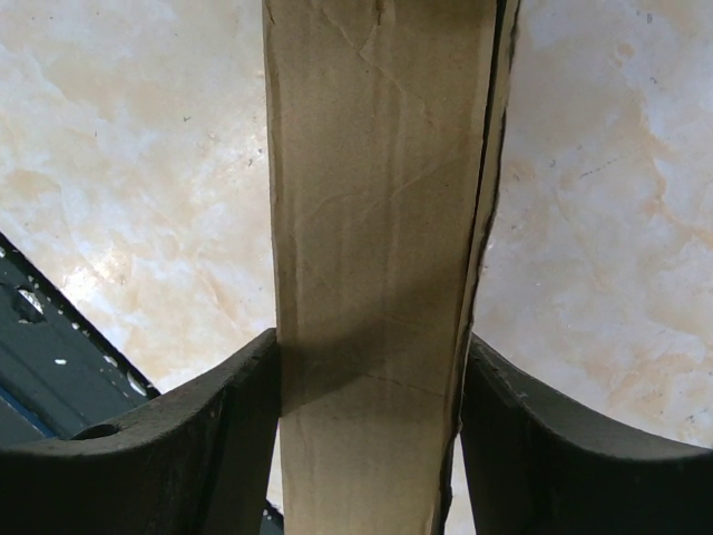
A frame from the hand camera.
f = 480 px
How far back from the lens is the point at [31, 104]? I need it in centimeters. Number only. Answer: 20.7
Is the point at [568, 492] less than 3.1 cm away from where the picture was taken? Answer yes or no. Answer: No
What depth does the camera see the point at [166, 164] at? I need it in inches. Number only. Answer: 8.3
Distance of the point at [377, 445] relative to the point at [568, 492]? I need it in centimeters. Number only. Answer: 8.4
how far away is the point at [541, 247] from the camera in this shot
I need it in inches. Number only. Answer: 8.2
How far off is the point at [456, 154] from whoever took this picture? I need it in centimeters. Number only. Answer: 10.5
